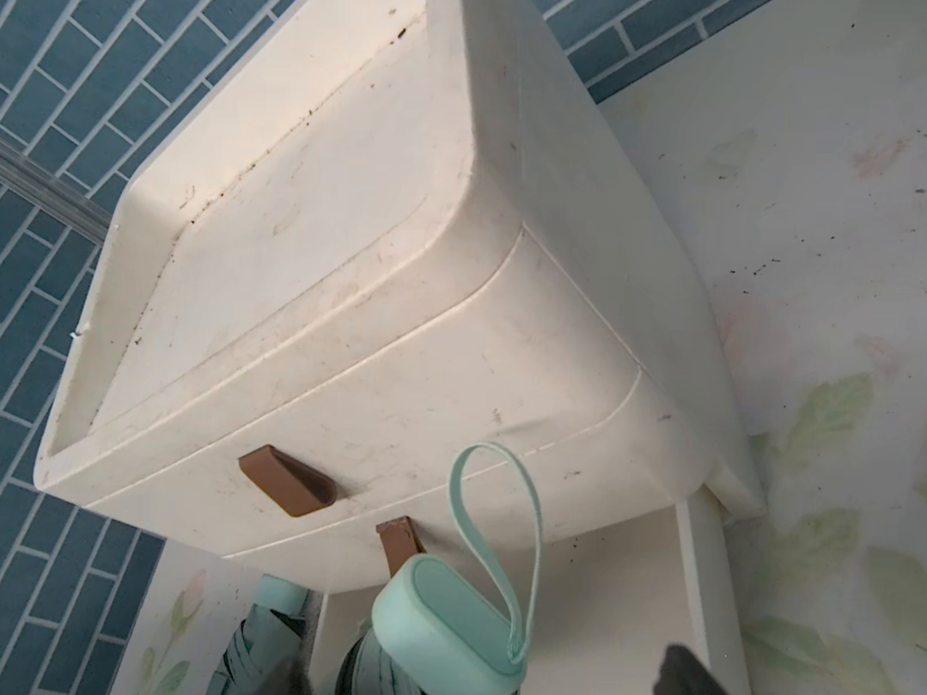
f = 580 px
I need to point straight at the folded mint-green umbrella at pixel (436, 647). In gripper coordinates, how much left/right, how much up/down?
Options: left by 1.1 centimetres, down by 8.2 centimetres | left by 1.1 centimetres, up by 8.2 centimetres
left by 1.1 centimetres, down by 8.2 centimetres
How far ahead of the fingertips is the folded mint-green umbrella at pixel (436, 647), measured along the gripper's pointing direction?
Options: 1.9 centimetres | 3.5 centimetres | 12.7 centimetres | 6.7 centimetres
6.7 centimetres
